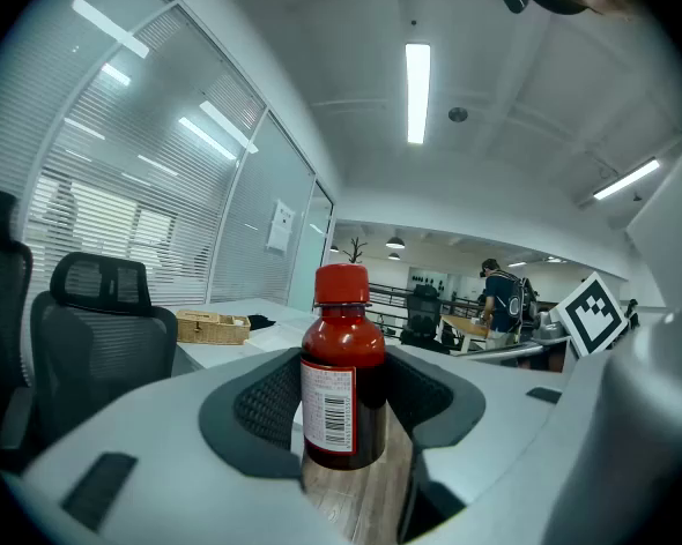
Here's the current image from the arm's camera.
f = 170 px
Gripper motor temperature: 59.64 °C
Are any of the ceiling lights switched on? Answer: Yes, they're on.
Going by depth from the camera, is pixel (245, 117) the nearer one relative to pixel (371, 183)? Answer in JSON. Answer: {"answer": true}
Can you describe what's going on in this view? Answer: A gripper's dark, curved jaws are around a small dark bottle with a red cap and a barcode label. Behind it are mesh-backed chairs, a white table with a wicker basket, and a glass partition with blinds. Farther back, a person wearing a backpack stands near a table.
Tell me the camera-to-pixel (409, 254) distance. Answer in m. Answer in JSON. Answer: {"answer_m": 4.57}
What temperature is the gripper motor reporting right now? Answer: The gripper motor is reporting 59.64 °C.
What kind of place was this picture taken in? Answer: An office-like room.
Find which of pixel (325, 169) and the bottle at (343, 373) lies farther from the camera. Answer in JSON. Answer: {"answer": "pixel (325, 169)"}
